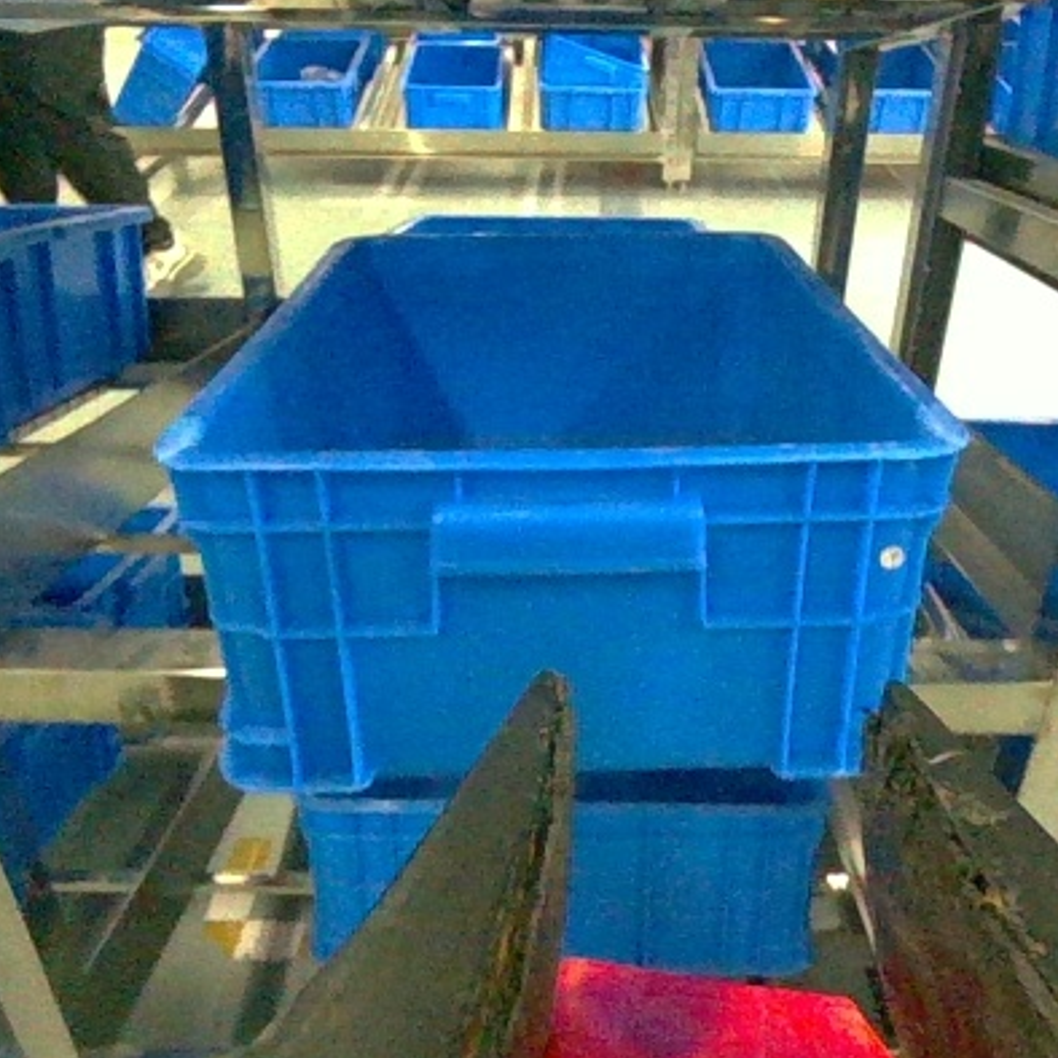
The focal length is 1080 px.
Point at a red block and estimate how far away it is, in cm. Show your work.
Pixel: (696, 1035)
Edge pixels: (551, 1031), (874, 1031)
Apparent size = 874 - 551 = 323 px
Physical size: about 2.6 cm
Depth = focal length * physical size / apparent size = 1080 * 2.6 / 323 = 8.7 cm
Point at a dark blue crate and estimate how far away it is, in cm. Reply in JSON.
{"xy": [565, 514], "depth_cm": 41.1}
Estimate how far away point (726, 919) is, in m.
0.86
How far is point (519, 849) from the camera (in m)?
0.07
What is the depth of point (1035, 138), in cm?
106.3
